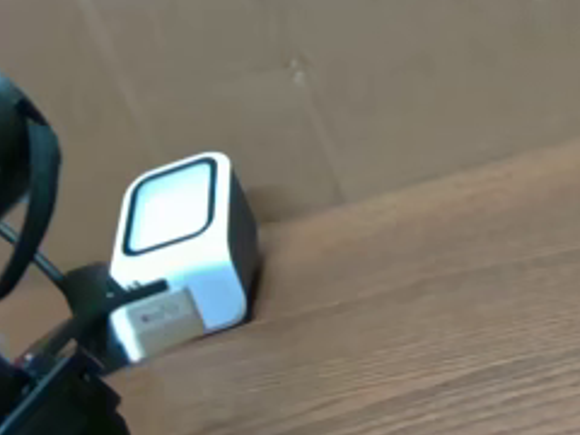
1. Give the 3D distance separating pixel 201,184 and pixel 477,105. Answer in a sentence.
The actual distance between pixel 201,184 and pixel 477,105 is close to 217 mm.
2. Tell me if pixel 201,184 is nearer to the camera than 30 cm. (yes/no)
no
